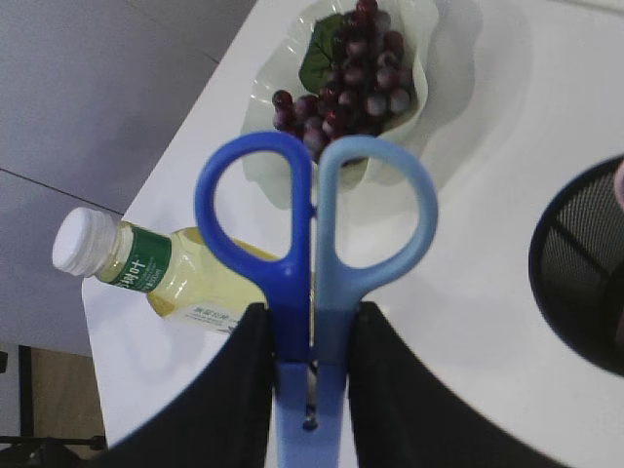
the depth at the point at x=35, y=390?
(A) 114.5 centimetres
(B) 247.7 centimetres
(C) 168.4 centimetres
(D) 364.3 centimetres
(B)
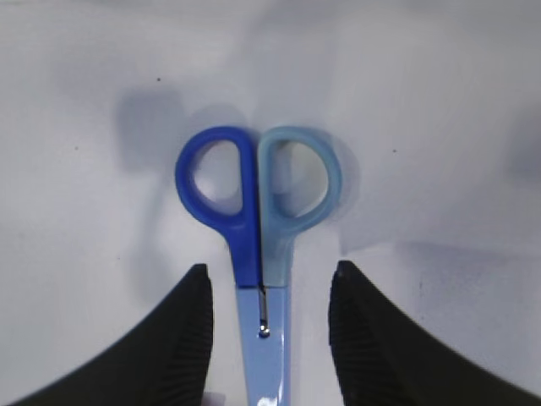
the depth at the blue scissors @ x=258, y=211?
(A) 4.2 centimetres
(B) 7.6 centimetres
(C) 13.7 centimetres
(C)
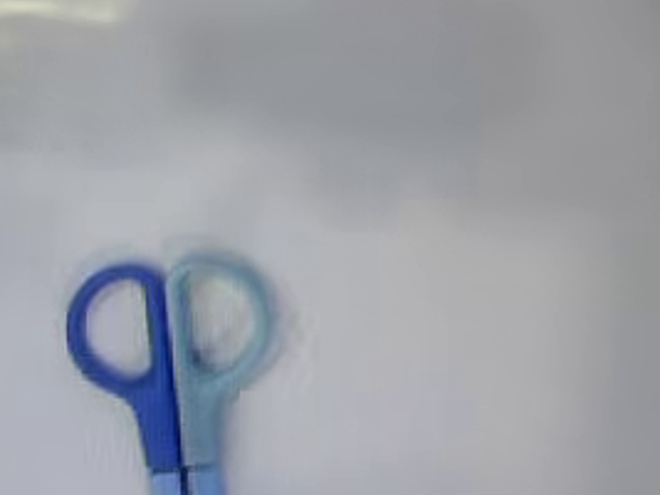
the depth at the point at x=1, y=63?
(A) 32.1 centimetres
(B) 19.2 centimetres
(A)
